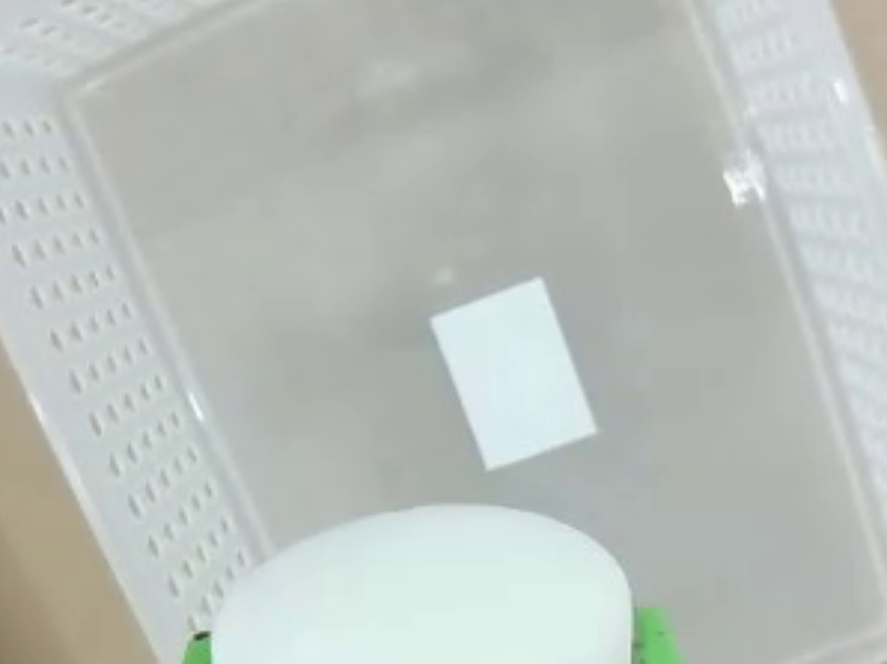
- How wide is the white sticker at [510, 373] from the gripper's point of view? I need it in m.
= 0.036
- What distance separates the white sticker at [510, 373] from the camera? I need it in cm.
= 32.1
